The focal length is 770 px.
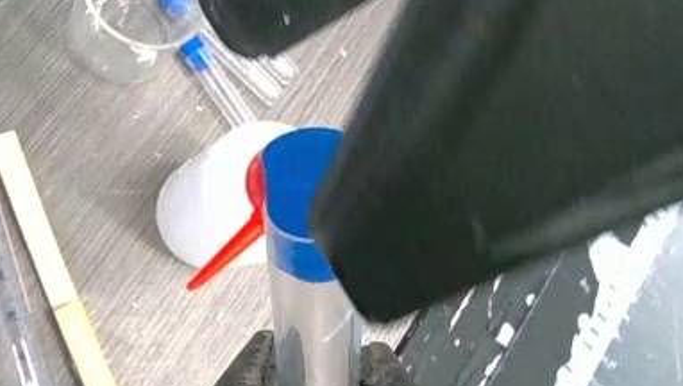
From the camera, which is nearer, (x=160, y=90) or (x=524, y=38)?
(x=524, y=38)

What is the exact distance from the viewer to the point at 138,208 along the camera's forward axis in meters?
0.40

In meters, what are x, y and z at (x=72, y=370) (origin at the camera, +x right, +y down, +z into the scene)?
(-0.130, 0.086, 0.366)

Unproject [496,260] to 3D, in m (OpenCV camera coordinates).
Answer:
(0.013, 0.006, 0.063)

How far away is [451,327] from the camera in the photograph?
18.26 inches

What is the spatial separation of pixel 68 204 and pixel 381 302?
1.118 feet

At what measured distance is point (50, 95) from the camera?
384mm

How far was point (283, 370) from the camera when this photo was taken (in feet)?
0.37

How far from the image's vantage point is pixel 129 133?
39.9cm

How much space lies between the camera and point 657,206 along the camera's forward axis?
2.50 inches

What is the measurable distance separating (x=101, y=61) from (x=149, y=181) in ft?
0.21

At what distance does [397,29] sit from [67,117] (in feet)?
1.18

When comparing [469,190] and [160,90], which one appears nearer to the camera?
[469,190]

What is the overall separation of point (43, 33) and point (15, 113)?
4.3 centimetres

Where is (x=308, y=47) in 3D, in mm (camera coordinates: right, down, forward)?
(-19, -82, 450)

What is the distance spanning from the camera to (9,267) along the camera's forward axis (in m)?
0.35

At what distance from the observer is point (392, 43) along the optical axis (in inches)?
2.27

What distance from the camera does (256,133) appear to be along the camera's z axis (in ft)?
1.04

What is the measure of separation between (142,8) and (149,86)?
0.04m

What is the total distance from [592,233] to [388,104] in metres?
0.02

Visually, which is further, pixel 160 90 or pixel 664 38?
pixel 160 90
